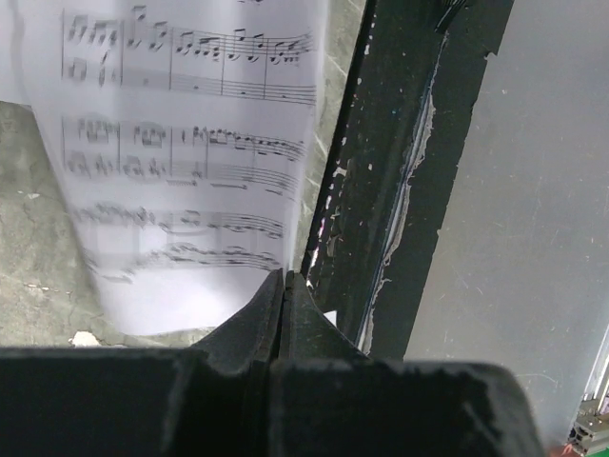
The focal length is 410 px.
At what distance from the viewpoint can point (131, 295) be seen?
236 millimetres

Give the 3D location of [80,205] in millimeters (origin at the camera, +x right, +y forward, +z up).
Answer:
(-115, 211, 12)

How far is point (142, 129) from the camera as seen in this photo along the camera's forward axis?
21.5cm

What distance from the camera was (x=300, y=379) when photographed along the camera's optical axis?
0.033m

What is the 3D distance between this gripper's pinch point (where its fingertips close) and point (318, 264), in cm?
14.7

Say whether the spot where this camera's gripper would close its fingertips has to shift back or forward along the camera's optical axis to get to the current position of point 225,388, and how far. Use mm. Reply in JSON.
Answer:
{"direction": "back", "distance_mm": 106}

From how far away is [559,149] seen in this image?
0.403 metres

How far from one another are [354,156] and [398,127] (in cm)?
4.2

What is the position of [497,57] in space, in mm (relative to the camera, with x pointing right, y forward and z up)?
(155, 329, 138)

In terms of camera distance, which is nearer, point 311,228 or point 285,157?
point 285,157

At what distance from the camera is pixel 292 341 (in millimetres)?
83

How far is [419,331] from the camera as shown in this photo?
362 mm

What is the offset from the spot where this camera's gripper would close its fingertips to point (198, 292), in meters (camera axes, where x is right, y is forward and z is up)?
(-0.059, 0.103, -0.021)

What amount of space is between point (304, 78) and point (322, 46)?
0.92 inches

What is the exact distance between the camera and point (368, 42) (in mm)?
272

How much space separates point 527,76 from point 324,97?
0.672 feet

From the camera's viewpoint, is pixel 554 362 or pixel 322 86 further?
pixel 554 362

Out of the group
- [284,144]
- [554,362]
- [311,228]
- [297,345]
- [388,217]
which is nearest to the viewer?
[297,345]

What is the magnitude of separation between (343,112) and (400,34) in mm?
68

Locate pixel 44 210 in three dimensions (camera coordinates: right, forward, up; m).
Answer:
(-0.131, 0.206, 0.009)

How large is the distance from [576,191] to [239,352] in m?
0.474

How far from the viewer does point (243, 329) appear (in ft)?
0.294

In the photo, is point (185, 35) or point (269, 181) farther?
point (269, 181)

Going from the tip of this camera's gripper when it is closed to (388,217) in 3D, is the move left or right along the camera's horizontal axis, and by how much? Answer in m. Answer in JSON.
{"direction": "right", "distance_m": 0.070}

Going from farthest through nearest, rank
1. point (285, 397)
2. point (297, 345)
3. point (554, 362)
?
point (554, 362) → point (297, 345) → point (285, 397)

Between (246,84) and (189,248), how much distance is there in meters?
0.100

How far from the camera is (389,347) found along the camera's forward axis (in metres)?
0.347
